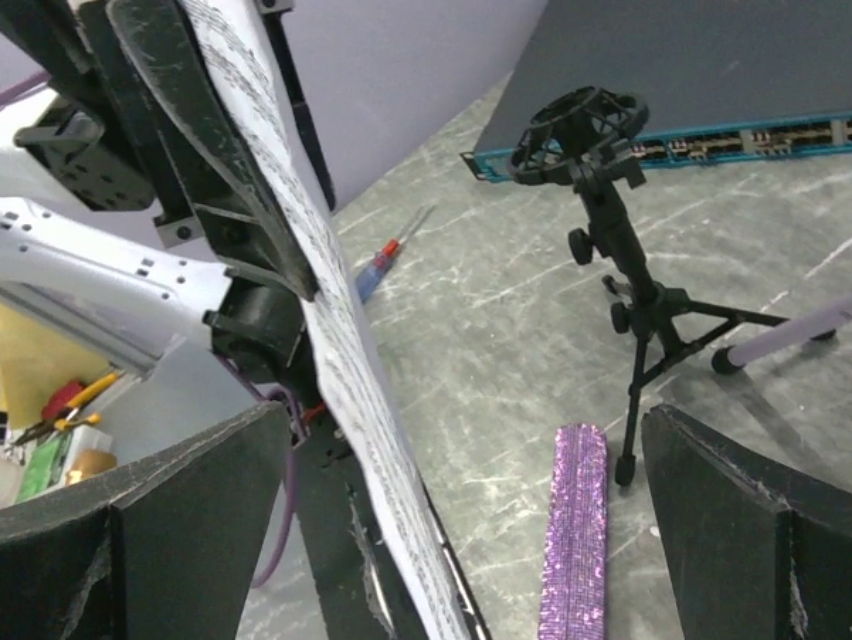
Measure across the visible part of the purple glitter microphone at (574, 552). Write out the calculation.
True size ≈ 3.8 cm
Opposite edges: (544, 552), (605, 553)
Apparent size = √((605 − 544)² + (553 − 552)²) = 61 px
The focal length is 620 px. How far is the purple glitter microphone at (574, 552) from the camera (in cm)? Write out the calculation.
Distance from the camera = focal length × true size / apparent size = 620 × 3.8 / 61 = 38.6 cm
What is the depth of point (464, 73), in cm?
79.6
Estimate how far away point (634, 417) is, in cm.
41.7
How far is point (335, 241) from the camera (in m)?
0.21
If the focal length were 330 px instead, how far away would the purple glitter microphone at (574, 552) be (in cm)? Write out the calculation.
Distance from the camera = focal length × true size / apparent size = 330 × 3.8 / 61 = 20.6 cm
